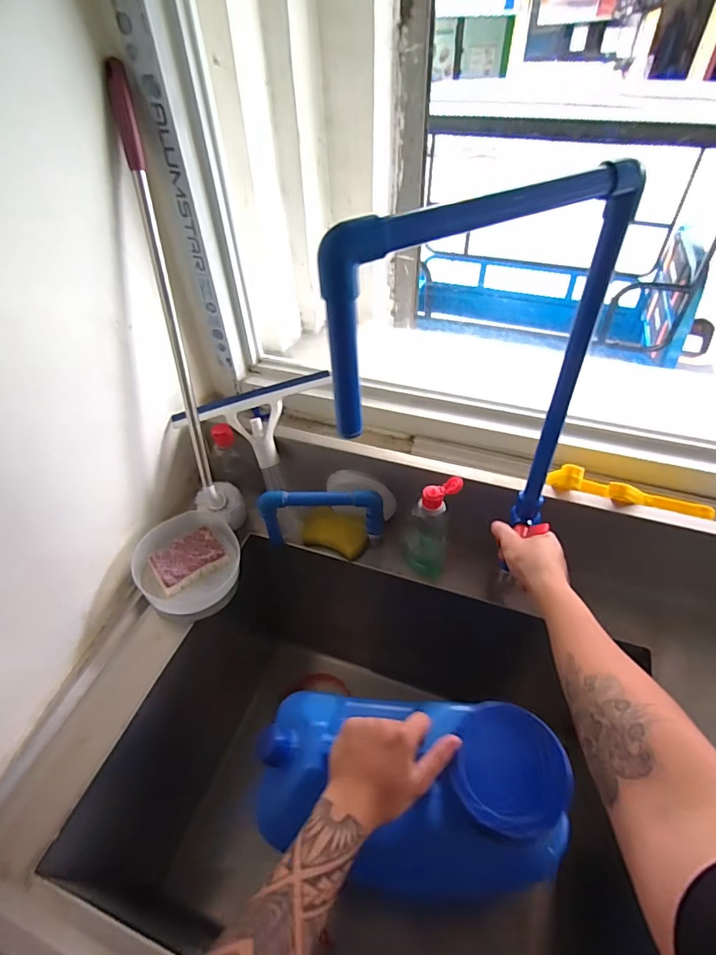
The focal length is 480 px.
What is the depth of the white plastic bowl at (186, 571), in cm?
70.8
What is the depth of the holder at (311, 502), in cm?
72.6
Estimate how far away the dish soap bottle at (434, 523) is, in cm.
69.3
